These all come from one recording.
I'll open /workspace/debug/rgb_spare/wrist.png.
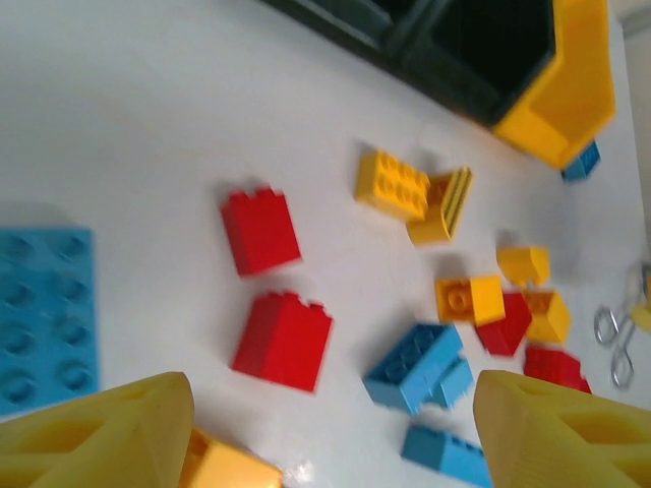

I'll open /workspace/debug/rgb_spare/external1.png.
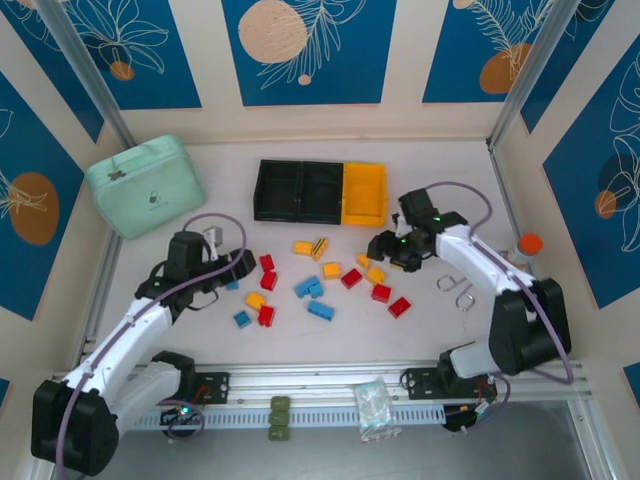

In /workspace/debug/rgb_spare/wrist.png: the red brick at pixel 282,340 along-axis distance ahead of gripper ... 3.0 in
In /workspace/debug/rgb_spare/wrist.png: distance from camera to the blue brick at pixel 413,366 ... 9.5 in
